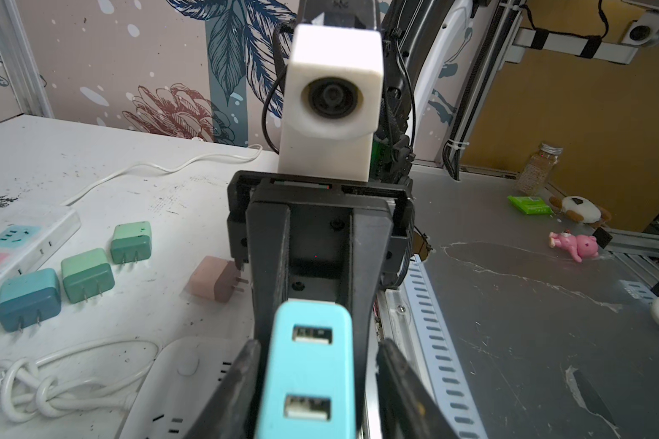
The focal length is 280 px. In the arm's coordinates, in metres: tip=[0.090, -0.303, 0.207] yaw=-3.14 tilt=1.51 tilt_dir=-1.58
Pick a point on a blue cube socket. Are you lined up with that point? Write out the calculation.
Blue cube socket: pixel (307, 413)
Going straight down, the gripper lands at: (316, 353)
Gap right in the picture: about -0.003 m
Gap up in the picture: about -0.019 m
Picture right, in the arm's axes = (cos(yaw), sin(yaw)) = (cos(-3.14), sin(-3.14)) = (-1.000, -0.002)
Picture up, in the arm's axes = (-sin(yaw), cos(yaw)) = (0.002, -1.000)
Move = gap right * picture right + gap up * picture up = -0.003 * (-1.000, -0.002) + (-0.019) * (0.002, -1.000) = (0.003, 0.019) m
New position = tip + move = (0.090, -0.303) + (0.003, 0.019) = (0.093, -0.284) m
Distance to move = sqrt(0.003^2 + 0.019^2) = 0.019 m
Lined up (within 0.02 m)? 0.019 < 0.02, so yes
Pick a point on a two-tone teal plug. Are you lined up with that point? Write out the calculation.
Two-tone teal plug: pixel (88, 276)
Going straight down, the gripper lands at: (316, 353)
Gap right in the picture: about -0.226 m
Gap up in the picture: about 0.165 m
Picture right, in the arm's axes = (cos(yaw), sin(yaw)) = (cos(-3.14), sin(-3.14)) = (-1.000, -0.002)
Picture up, in the arm's axes = (-sin(yaw), cos(yaw)) = (0.002, -1.000)
Move = gap right * picture right + gap up * picture up = -0.226 * (-1.000, -0.002) + 0.165 * (0.002, -1.000) = (0.226, -0.165) m
New position = tip + move = (0.090, -0.303) + (0.226, -0.165) = (0.316, -0.468) m
Distance to move = sqrt(0.226^2 + (-0.165)^2) = 0.280 m
Lined up (within 0.02 m)? 0.280 >= 0.02, so no
